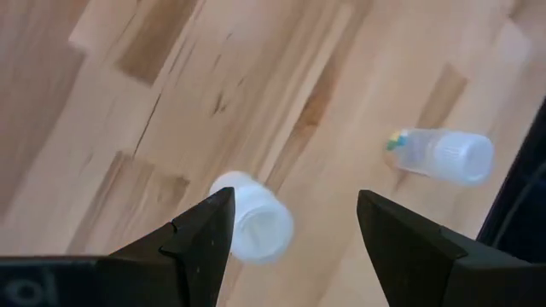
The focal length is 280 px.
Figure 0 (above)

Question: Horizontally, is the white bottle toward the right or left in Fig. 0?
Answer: Right

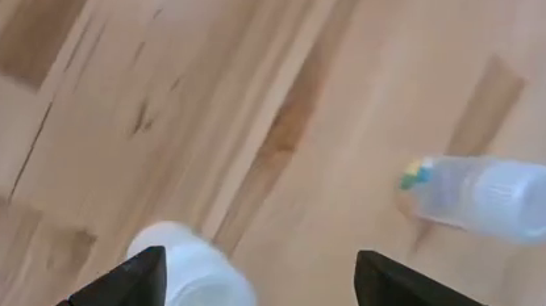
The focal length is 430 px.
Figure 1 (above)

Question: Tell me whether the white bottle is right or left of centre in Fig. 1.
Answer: Right

